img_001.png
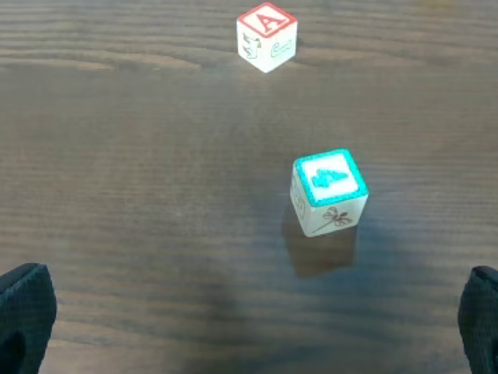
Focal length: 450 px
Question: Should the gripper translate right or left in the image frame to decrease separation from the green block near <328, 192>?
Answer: right

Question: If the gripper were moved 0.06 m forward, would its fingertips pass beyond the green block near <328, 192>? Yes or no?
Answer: no

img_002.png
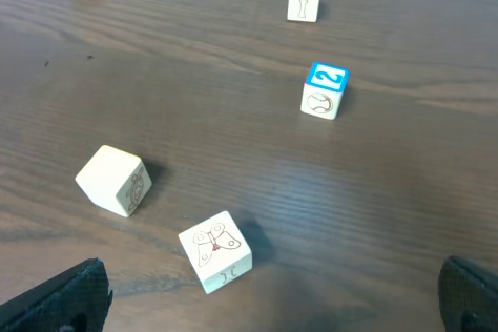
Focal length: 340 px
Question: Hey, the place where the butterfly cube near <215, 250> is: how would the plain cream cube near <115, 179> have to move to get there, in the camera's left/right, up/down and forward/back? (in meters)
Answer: 0.063 m to the right; 0.037 m down; 0.020 m back

